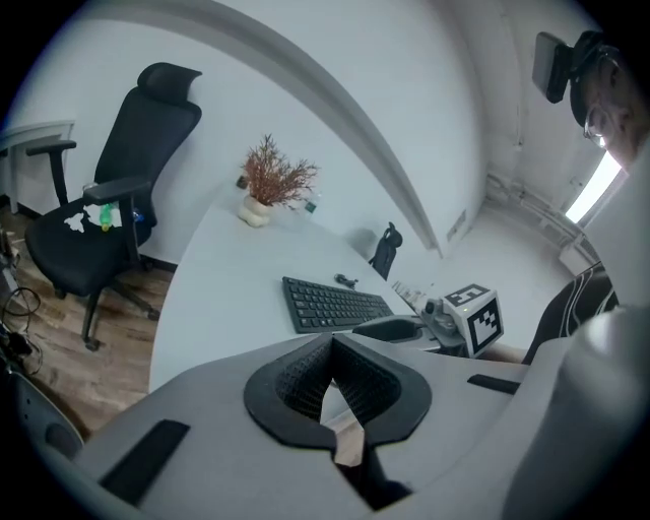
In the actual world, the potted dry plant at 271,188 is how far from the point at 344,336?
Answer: 451 mm
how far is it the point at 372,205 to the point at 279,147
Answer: 859 mm
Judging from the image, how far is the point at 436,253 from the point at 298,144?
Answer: 2928 mm
